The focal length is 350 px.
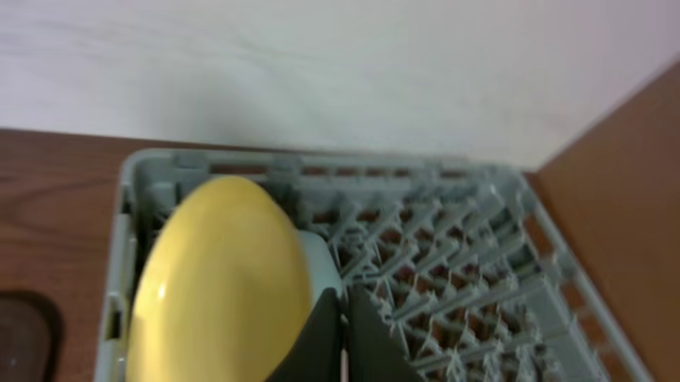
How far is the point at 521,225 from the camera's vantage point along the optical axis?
1.555 feet

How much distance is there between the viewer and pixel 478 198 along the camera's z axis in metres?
0.505

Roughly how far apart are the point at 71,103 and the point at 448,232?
483mm

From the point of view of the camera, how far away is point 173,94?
37.9 cm

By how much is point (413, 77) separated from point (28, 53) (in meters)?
0.396

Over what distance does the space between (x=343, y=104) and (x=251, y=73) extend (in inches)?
4.85

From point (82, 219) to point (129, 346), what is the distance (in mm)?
191

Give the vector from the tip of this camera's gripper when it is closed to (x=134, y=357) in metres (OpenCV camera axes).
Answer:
(-0.129, 0.072, 0.123)

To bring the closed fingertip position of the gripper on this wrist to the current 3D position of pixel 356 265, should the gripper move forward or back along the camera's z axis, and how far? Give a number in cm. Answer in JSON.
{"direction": "forward", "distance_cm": 30.5}

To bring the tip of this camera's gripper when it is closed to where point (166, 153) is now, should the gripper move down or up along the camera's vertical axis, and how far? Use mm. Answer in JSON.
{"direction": "up", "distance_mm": 68}

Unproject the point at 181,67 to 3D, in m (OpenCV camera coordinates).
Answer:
(-0.161, -0.127, 0.355)

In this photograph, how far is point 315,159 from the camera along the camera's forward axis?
0.375 m

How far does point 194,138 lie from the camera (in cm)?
43.6

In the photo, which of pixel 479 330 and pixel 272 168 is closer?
pixel 272 168

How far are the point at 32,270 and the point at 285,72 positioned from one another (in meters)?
0.311

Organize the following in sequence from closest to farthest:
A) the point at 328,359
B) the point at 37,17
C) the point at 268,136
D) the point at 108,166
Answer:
the point at 328,359 → the point at 37,17 → the point at 108,166 → the point at 268,136

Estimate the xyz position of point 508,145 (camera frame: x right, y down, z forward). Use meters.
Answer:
(0.293, -0.075, 0.586)

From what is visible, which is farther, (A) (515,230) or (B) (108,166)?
(A) (515,230)

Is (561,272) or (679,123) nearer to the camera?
(561,272)

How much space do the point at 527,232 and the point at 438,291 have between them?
153 mm

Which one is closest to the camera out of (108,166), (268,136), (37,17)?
(37,17)

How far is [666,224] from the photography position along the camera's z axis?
0.471m

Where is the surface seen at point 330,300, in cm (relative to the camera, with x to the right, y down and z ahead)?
(-0.1, 2.8, 8.6)

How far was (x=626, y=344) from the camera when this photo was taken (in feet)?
1.191

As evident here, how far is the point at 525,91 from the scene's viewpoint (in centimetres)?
48.5

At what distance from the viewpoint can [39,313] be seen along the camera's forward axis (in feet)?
0.972

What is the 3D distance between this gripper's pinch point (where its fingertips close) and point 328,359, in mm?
34
